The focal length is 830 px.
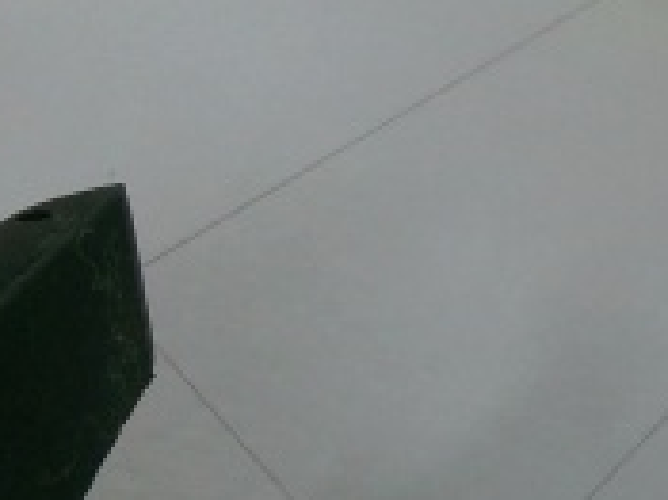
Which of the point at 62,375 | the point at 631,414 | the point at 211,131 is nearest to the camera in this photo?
the point at 62,375

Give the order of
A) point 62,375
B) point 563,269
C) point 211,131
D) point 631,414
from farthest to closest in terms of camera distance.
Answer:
point 211,131
point 563,269
point 631,414
point 62,375

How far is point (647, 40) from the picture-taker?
8.49 inches

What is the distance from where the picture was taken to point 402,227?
173mm

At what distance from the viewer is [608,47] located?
21.3 cm

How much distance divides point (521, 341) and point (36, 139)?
0.110 m

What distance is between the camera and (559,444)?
0.141m

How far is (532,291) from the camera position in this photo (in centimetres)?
16.3

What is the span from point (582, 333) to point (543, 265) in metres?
0.018

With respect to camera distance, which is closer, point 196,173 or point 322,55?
point 196,173

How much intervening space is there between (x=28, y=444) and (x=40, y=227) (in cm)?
2.3

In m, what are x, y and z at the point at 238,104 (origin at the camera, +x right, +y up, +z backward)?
(-0.021, 0.032, -0.194)

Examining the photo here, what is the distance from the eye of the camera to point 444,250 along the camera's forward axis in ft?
0.554

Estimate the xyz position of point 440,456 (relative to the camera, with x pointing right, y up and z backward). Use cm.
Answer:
(1.9, -3.6, -14.0)

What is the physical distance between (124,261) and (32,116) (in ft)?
0.353

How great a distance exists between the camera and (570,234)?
17.2 centimetres

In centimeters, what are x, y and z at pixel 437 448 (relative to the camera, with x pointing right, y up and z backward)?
(1.8, -3.4, -14.1)

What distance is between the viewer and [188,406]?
5.74 inches

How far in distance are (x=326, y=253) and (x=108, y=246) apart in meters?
0.079

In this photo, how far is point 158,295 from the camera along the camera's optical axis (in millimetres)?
160

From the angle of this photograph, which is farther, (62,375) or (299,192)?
(299,192)

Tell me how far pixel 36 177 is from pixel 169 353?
0.052 meters
